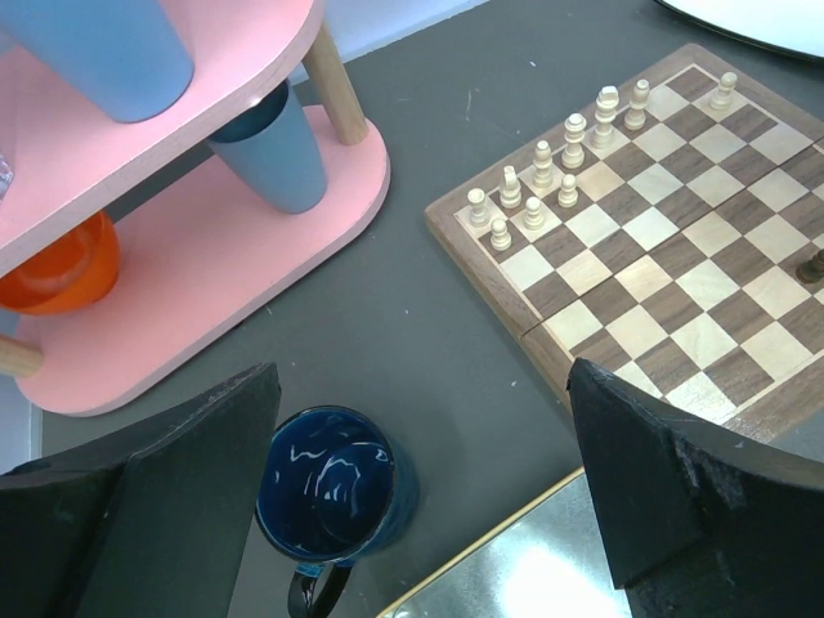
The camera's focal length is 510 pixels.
- To set a cup down right next to the board at x=659, y=280, which side of the image should it go on, right or left?
= right
- With x increasing rightward, is the step dx from the image centre to the board at x=659, y=280 positive?
= yes
